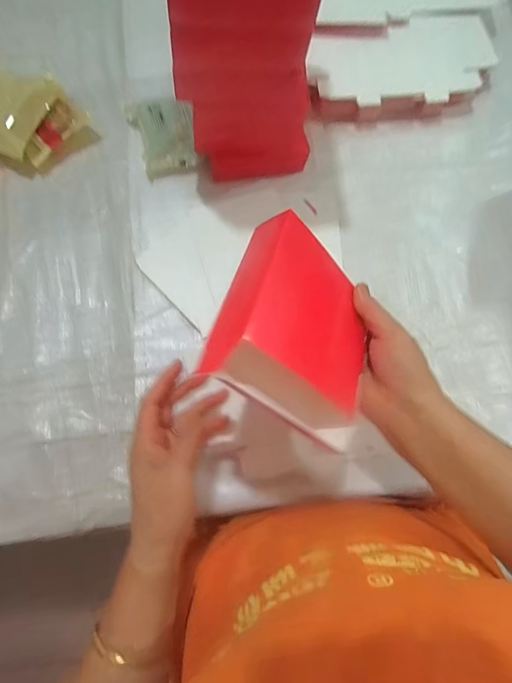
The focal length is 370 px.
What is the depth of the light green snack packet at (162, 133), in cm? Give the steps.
Opposite edges: (156, 99), (173, 175)
Real span ≈ 11.0 cm
Span in pixels = √((173 - 156)² + (175 - 99)²) = 78 px
Distance from the camera = focal length × real span / span in pixels = 370 × 11.0 / 78 = 52.2 cm
